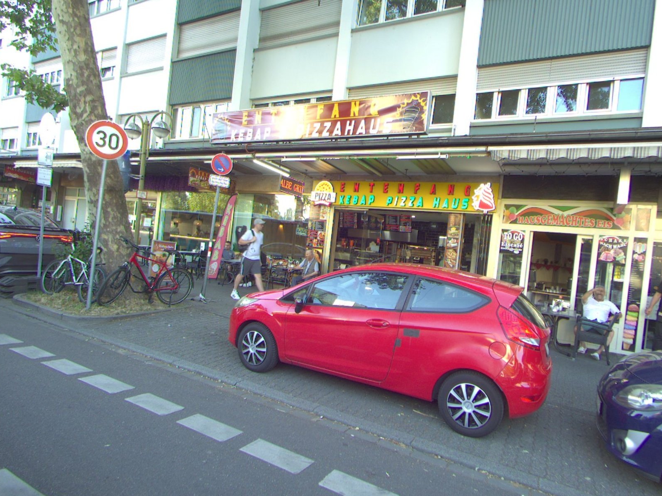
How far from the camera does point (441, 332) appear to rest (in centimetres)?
383

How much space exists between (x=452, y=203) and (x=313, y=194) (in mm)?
3916

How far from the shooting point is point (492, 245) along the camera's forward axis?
9.08m

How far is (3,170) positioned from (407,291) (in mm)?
23203

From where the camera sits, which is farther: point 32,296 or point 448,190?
point 448,190

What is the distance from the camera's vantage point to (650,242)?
7.64m

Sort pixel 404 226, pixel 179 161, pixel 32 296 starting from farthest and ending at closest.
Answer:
pixel 404 226
pixel 179 161
pixel 32 296

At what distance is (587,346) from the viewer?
7799 millimetres

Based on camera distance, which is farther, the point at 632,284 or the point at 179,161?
the point at 179,161

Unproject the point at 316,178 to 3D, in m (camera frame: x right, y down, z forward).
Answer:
(-0.41, -1.89, 11.67)

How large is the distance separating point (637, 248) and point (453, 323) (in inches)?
245

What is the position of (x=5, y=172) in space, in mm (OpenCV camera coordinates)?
(-13977, -3129, 17992)

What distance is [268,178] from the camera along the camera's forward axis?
12610 mm

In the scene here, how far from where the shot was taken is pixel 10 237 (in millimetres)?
8162

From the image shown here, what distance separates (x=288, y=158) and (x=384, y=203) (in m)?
2.70

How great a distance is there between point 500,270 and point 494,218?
1.11 meters

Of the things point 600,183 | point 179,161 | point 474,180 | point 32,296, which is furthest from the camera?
point 179,161

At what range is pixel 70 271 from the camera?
7419 millimetres

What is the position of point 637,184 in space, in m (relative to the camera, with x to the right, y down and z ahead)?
(5.95, -1.20, 7.81)

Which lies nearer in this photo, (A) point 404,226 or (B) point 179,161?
(B) point 179,161

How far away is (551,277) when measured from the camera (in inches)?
510

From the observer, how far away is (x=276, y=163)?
35.7 ft

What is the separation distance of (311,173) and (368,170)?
1894mm
